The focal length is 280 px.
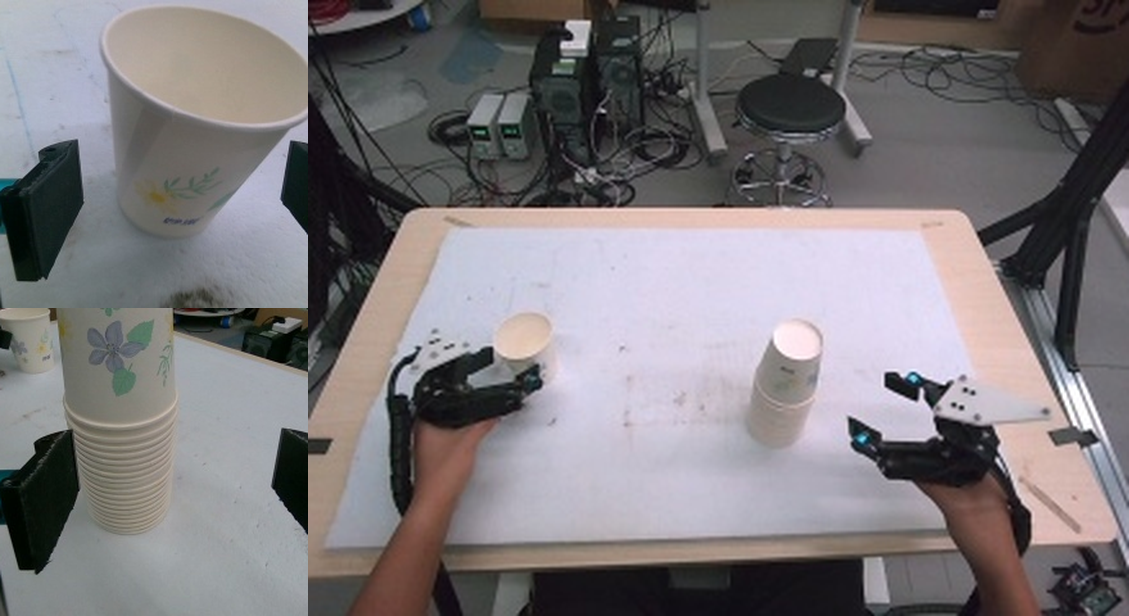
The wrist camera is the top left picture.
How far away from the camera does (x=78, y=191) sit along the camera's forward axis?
0.101 m

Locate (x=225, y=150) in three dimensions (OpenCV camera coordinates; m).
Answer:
(0.021, -0.001, 0.080)

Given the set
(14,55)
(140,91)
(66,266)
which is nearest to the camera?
(140,91)

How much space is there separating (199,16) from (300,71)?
1.84 inches

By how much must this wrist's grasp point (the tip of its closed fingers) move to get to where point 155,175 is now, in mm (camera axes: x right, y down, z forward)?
(-11, 0, -17)

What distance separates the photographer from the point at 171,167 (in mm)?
90

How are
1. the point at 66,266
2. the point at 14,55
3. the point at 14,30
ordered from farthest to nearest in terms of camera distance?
the point at 14,30, the point at 14,55, the point at 66,266

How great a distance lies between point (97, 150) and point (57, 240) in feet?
0.285

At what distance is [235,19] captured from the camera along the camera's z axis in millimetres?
114

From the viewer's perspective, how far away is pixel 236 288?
12.1 centimetres

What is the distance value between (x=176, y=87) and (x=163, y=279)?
0.086m

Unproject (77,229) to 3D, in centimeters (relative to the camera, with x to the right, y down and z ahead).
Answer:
(-3.5, 3.5, 13.0)

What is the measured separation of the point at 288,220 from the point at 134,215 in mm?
84

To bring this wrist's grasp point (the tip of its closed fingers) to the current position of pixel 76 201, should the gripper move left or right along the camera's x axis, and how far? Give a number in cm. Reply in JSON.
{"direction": "left", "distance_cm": 3.8}

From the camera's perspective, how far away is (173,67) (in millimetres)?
126

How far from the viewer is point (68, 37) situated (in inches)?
9.94

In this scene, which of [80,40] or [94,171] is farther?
[80,40]

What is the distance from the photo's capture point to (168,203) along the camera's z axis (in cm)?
10.7

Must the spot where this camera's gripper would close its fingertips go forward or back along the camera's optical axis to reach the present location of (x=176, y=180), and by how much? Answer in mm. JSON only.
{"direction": "back", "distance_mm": 19}

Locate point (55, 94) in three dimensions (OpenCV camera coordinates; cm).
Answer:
(-6.9, -4.2, 19.5)

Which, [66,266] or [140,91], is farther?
[66,266]

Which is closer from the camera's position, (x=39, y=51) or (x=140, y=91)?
(x=140, y=91)

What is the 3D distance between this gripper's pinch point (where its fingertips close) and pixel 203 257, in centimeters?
4.5

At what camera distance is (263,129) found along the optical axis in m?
0.075

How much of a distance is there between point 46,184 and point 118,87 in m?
0.034

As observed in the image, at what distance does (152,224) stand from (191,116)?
6.8cm

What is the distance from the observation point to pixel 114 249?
12.5 centimetres
